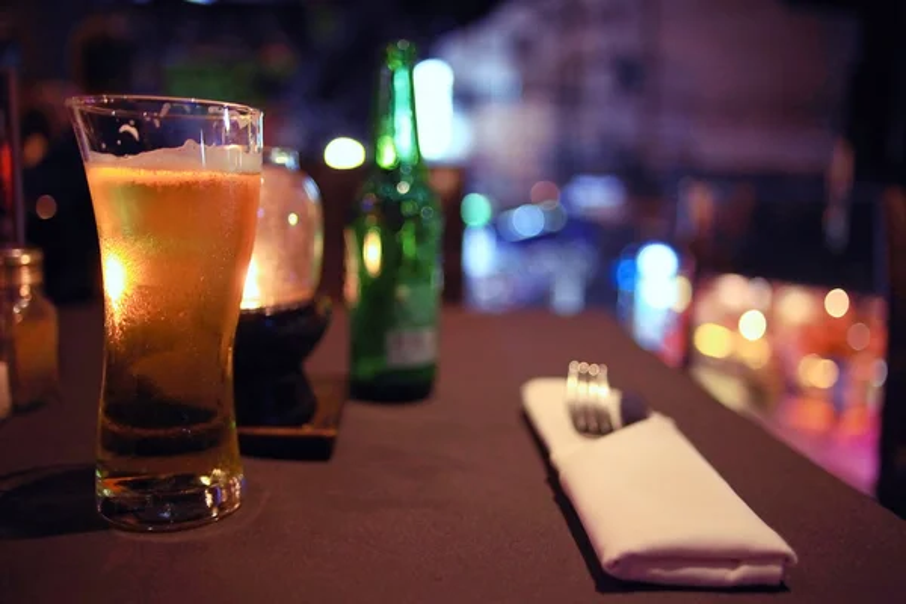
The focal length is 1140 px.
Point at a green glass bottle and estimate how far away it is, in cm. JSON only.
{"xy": [393, 252], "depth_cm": 65.8}
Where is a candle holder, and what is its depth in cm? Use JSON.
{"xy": [284, 323], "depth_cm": 56.5}
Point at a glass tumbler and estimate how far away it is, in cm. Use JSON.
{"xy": [169, 298], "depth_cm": 47.8}
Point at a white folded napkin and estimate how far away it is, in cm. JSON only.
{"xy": [656, 502], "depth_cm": 46.6}
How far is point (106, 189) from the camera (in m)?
0.471
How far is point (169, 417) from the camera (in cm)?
48.2
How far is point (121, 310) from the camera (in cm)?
48.2
